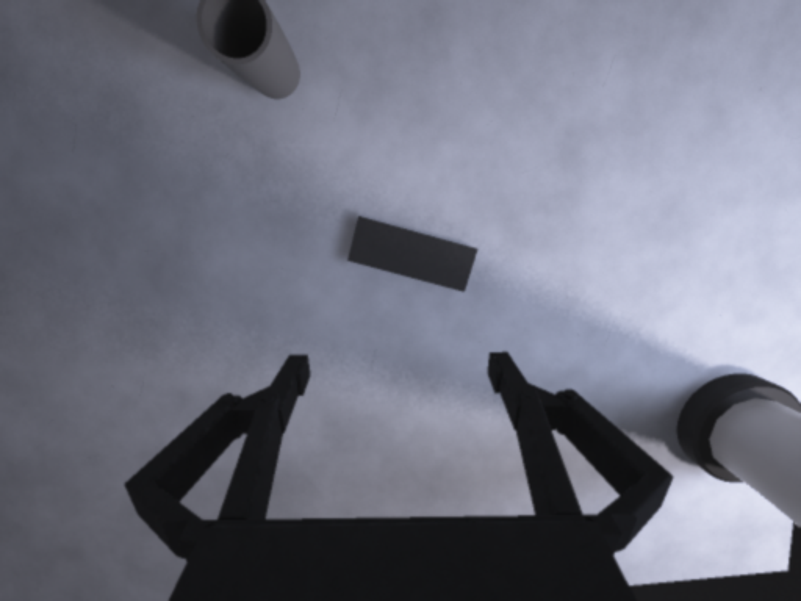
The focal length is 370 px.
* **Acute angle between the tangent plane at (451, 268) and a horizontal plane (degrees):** 0
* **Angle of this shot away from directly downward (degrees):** 12
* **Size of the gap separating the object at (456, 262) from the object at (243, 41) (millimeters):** 95
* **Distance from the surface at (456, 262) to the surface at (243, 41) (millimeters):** 201
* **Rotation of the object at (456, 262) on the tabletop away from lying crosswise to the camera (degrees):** 15
